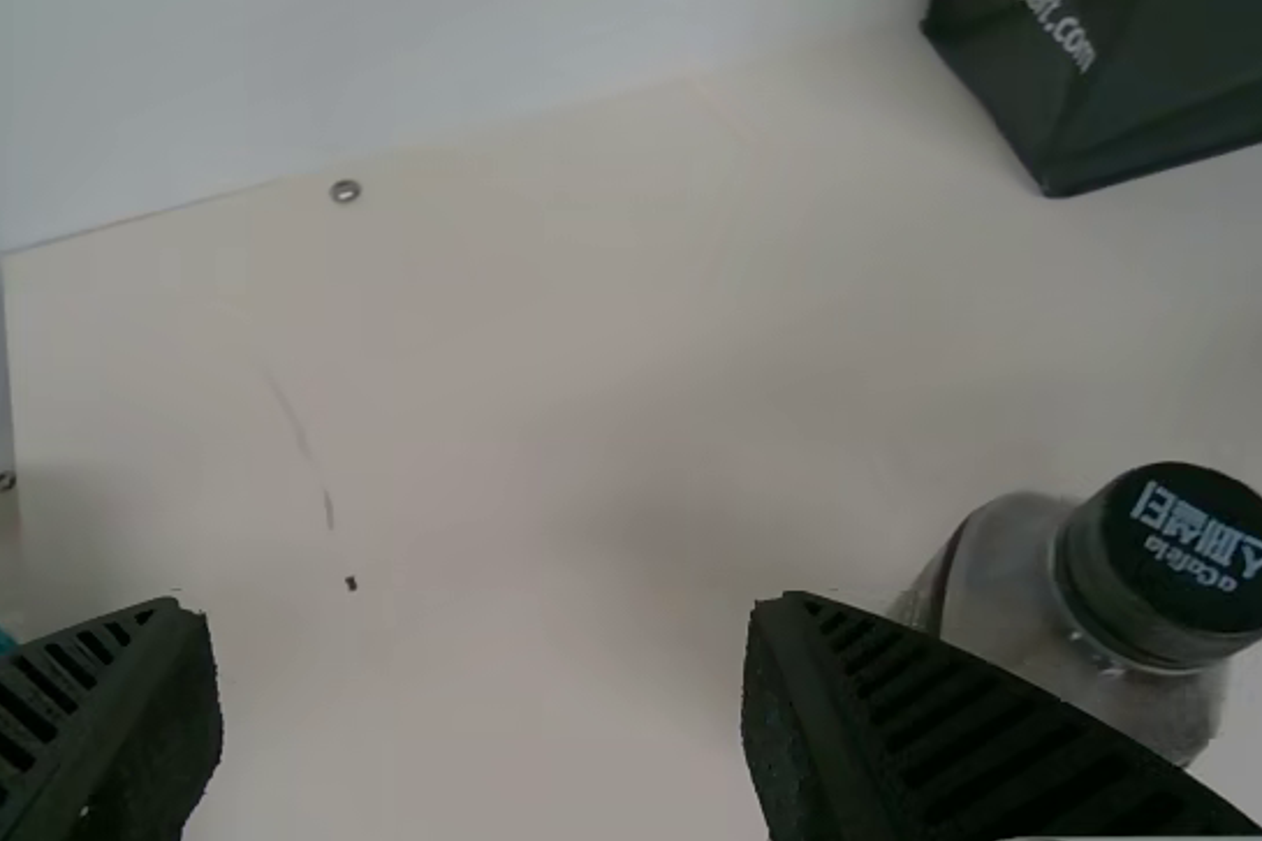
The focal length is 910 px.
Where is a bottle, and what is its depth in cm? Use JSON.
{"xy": [1121, 598], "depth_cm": 17.5}
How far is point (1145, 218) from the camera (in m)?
0.42
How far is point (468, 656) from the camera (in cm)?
34.8
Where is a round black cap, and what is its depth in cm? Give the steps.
Pixel: (1172, 554)
Endpoints: (1169, 464), (1169, 668)
Size in the image = 668 - 464 = 204 px
Real size ≈ 4.1 cm
Distance from the camera = focal length · real size / size in the image = 910 · 4.1 / 204 = 18.3 cm
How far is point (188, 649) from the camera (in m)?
0.11
